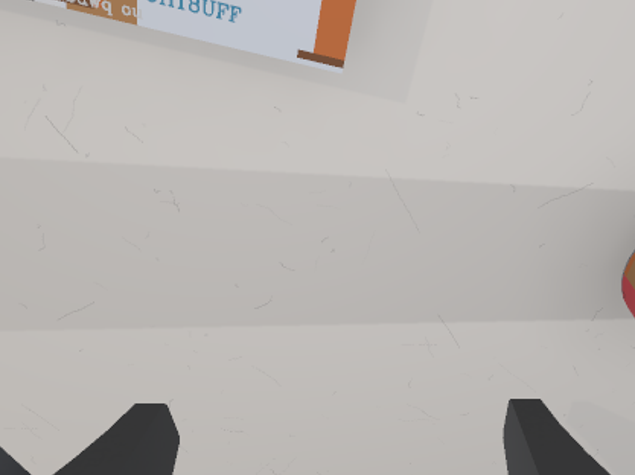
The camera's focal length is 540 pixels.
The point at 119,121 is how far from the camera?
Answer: 6.6 inches.
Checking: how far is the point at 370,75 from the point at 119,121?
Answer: 2.9 inches.
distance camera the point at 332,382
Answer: 8.7 inches.
